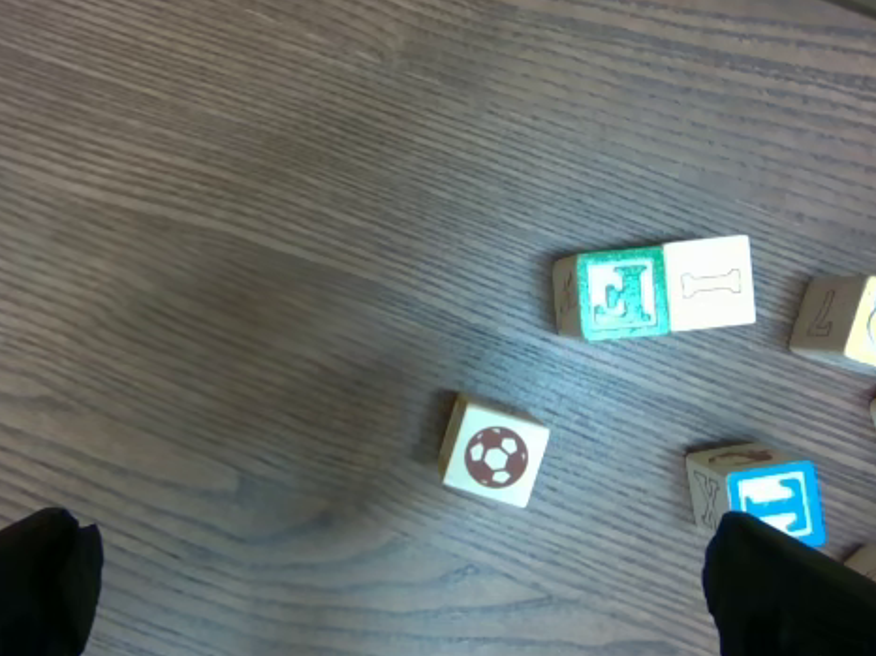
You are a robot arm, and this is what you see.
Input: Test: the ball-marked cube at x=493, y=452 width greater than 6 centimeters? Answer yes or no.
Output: No.
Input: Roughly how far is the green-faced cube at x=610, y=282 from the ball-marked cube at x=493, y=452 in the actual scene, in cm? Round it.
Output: roughly 7 centimeters
